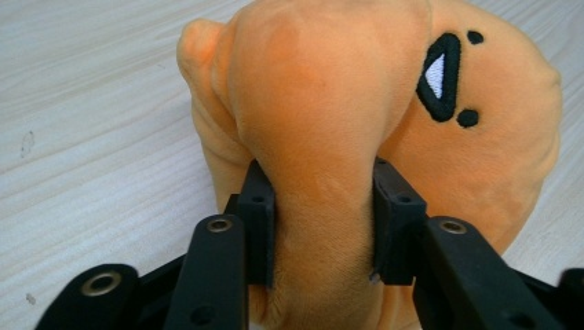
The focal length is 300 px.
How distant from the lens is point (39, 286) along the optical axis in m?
0.128

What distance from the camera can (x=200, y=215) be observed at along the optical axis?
5.91 inches

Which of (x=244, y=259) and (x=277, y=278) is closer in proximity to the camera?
(x=244, y=259)

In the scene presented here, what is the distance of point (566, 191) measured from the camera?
0.178m

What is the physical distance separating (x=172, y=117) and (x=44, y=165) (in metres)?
0.069

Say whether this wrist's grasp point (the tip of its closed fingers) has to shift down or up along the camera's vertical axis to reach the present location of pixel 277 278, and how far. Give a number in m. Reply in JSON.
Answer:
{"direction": "down", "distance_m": 0.025}

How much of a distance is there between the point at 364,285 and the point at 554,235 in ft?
0.486

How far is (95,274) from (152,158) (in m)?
0.113

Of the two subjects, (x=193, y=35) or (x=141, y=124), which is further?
(x=141, y=124)

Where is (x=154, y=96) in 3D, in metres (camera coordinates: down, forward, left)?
(-0.042, 0.182, 0.084)

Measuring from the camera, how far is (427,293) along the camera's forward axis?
0.068 meters

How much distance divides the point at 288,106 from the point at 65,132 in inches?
5.99

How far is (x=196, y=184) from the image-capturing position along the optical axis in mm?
158

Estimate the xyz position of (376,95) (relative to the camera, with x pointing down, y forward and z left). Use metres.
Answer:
(-0.019, 0.083, -0.023)

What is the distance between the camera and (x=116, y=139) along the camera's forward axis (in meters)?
0.166

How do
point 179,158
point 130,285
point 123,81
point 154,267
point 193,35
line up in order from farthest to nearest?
point 123,81 > point 179,158 > point 154,267 > point 193,35 > point 130,285

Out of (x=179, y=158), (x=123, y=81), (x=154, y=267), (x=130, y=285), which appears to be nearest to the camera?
(x=130, y=285)

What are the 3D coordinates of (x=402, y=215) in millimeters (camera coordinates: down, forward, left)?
(12, 73, -27)

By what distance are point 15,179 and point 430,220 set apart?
19.0 cm

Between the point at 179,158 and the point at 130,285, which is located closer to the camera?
the point at 130,285

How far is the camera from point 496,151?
0.308ft

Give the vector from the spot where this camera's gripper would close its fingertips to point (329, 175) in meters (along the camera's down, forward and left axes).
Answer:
(-0.005, -0.034, -0.001)

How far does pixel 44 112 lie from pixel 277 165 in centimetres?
16.6

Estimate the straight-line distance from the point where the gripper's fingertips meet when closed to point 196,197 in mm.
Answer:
72

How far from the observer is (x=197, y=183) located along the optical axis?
0.158m

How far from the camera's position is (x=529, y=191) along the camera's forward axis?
97 mm

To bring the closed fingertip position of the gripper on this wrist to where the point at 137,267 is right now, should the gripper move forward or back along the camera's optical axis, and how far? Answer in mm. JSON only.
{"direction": "forward", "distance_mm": 22}
